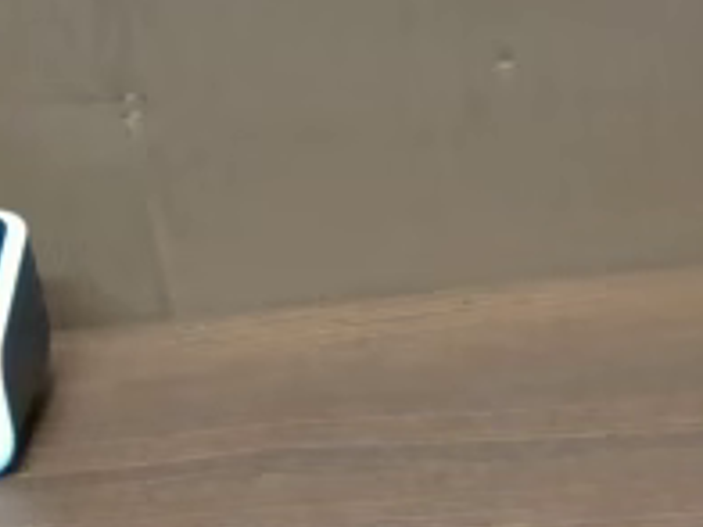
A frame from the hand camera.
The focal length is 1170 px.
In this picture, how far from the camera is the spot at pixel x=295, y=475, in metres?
0.484 m
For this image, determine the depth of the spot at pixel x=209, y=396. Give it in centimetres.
56.3 cm
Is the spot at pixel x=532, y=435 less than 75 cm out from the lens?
yes
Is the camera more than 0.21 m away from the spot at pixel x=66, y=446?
yes
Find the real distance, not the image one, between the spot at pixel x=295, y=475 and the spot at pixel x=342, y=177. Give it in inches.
7.7 in
